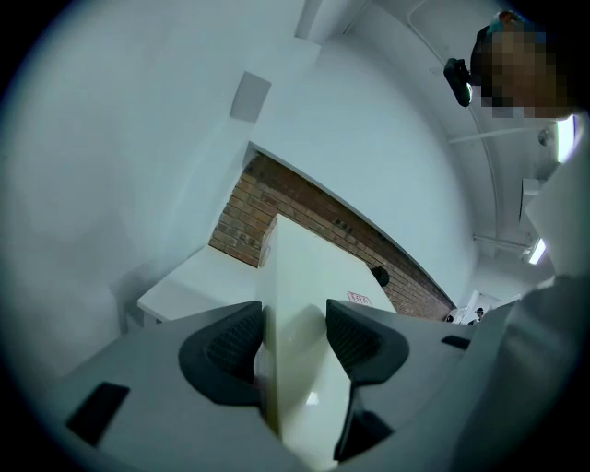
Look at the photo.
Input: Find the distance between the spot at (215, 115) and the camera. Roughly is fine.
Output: 466 mm
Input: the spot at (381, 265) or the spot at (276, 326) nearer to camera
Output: the spot at (276, 326)
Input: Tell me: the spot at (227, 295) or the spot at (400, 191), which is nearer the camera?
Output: the spot at (227, 295)
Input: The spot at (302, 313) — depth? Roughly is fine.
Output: 96 mm
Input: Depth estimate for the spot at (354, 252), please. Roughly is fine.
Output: 1147 mm
